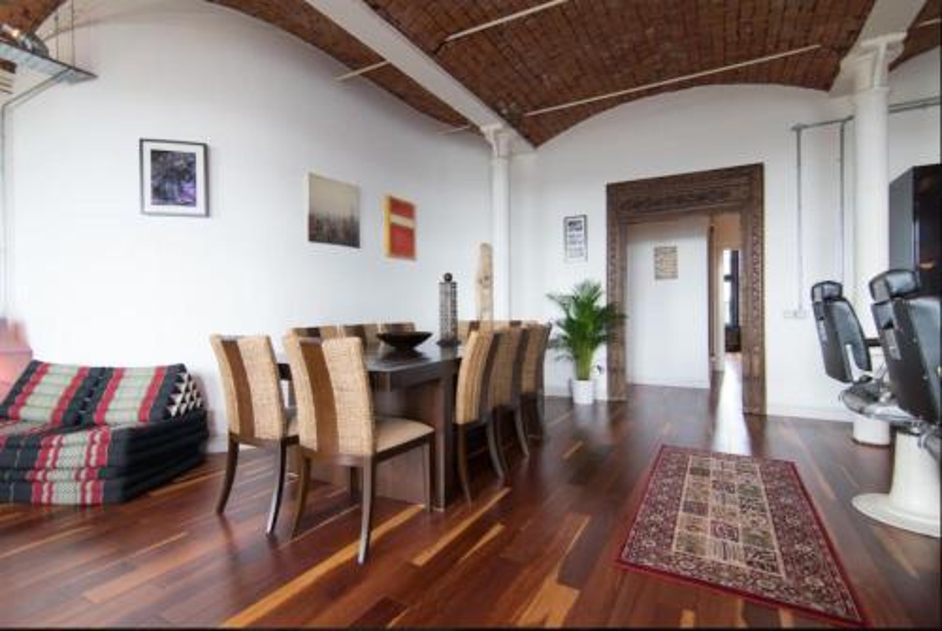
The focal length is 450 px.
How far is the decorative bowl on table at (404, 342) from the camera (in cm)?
288.1
